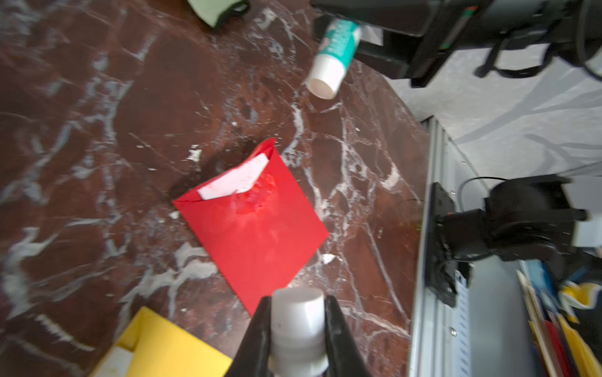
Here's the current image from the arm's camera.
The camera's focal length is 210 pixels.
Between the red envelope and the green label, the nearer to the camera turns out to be the green label.
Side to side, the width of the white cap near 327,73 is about 2.2 cm.
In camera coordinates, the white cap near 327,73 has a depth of 13.9 cm.
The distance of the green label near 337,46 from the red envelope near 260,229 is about 14.6 cm.
